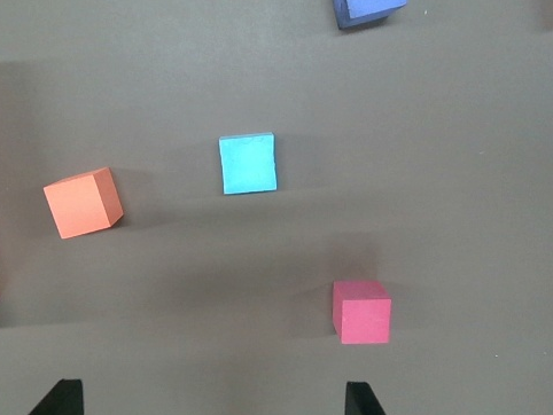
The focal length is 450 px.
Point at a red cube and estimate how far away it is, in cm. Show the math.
Position in the image: (363, 313)
Edge pixels: (361, 281), (361, 344)
Span in pixels = 344 - 281 = 63 px
True span ≈ 7.9 cm
Distance = focal length · true span / span in pixels = 450 · 7.9 / 63 = 56.4 cm
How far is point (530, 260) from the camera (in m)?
0.579
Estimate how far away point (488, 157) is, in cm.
54.3
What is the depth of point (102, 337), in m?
0.603
